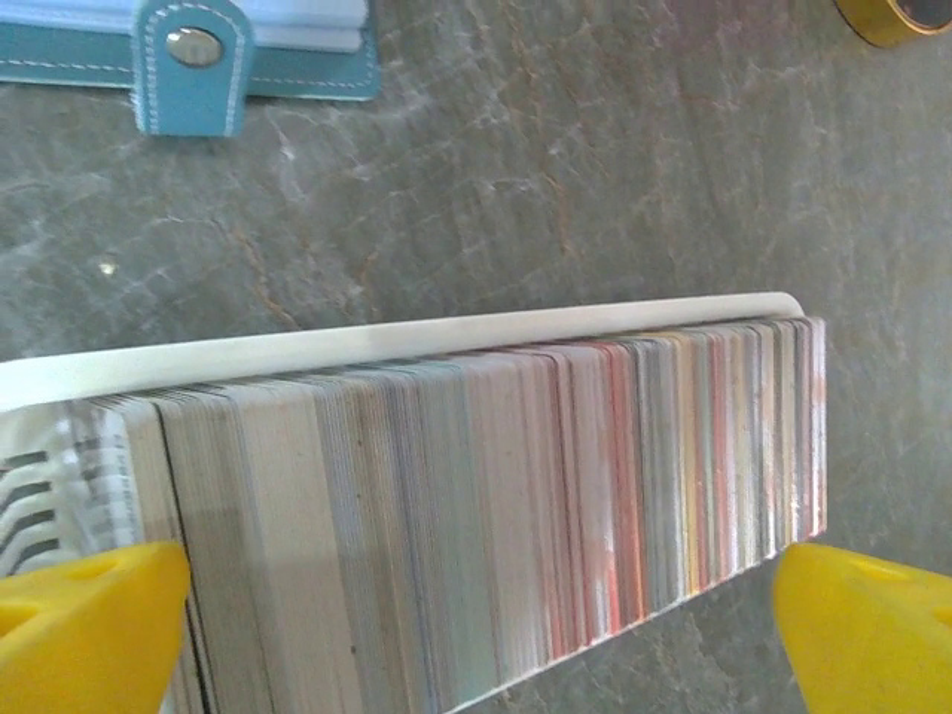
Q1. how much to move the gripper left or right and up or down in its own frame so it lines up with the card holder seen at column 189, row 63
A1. 6.2 cm to the left and 7.4 cm up.

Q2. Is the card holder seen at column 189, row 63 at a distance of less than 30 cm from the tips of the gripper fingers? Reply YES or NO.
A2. YES.

